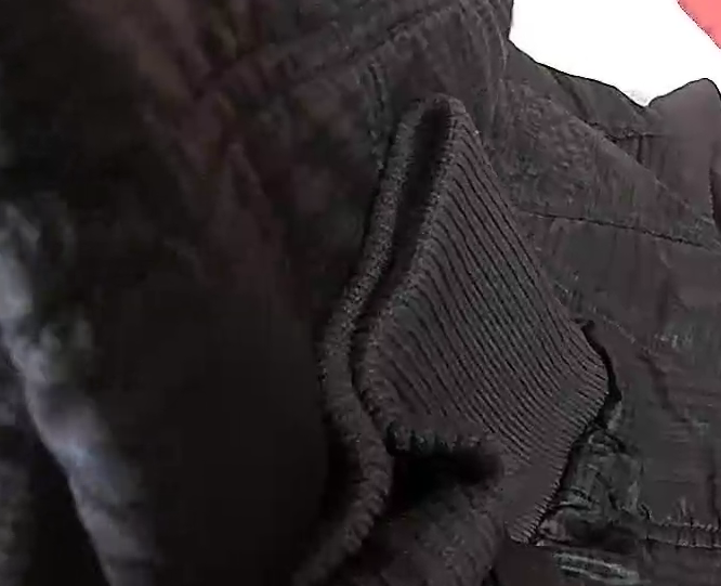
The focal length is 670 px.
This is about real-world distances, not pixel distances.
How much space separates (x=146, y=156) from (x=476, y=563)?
0.217 feet

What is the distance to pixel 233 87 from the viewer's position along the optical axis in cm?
7.4

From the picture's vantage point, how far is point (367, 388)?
89 millimetres

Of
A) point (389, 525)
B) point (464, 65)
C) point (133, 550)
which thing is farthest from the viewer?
point (464, 65)

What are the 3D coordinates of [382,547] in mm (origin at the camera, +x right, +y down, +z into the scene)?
(3, 33, 82)

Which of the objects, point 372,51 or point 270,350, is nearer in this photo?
point 270,350

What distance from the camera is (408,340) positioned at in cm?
9.6

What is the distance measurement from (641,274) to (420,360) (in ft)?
0.501

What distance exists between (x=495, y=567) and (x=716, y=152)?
0.287 meters

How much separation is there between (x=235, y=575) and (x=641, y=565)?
13.3 centimetres

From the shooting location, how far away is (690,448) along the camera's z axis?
18.8cm

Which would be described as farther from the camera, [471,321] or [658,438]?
[658,438]

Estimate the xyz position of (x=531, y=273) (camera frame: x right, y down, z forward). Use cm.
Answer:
(3.1, -0.4, 11.9)

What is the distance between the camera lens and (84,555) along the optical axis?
0.068 metres

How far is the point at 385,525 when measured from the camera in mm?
85

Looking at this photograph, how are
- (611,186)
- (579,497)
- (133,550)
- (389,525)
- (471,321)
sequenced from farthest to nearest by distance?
1. (611,186)
2. (579,497)
3. (471,321)
4. (389,525)
5. (133,550)

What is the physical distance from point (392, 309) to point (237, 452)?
1.37 inches

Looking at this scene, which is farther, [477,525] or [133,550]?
[477,525]

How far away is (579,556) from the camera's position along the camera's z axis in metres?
0.152

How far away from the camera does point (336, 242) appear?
3.65 inches

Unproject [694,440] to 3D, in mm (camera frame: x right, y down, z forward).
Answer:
(108, 46, 192)

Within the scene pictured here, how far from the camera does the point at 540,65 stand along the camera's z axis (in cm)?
26.7

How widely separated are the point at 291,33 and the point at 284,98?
0.010 metres
